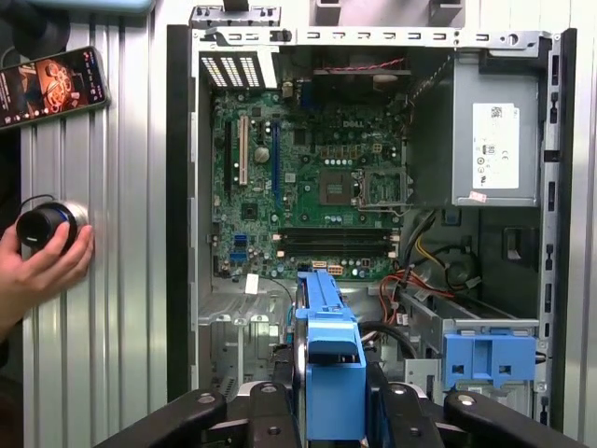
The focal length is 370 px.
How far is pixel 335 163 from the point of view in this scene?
1.560 ft

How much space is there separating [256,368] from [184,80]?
360 millimetres

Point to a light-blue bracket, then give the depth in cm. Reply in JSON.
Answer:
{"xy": [489, 359], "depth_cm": 33.3}

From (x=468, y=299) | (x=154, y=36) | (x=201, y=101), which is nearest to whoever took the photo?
(x=201, y=101)

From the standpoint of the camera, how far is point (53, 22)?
0.479 meters

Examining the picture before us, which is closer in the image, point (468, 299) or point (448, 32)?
point (448, 32)

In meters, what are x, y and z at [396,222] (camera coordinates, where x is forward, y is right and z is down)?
(0.478, 0.128, -0.008)

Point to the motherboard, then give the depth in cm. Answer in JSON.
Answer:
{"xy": [317, 178], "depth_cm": 47.7}

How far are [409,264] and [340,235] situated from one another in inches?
4.00

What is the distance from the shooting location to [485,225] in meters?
0.474

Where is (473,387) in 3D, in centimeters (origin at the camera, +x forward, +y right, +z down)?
(33.7, 16.1, 14.7)

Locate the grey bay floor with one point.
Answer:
[233,336]

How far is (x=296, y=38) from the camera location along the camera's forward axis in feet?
1.049

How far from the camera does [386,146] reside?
47.4 centimetres

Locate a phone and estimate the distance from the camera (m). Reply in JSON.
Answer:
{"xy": [52, 84], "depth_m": 0.480}

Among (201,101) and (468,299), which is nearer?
(201,101)

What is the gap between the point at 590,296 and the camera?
496 millimetres

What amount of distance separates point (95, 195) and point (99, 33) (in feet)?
0.712

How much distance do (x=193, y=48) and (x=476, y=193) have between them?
0.286 meters

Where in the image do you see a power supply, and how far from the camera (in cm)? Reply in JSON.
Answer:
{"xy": [489, 141], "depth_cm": 33.6}

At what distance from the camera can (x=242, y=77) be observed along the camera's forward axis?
432 mm

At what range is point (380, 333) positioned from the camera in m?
0.450
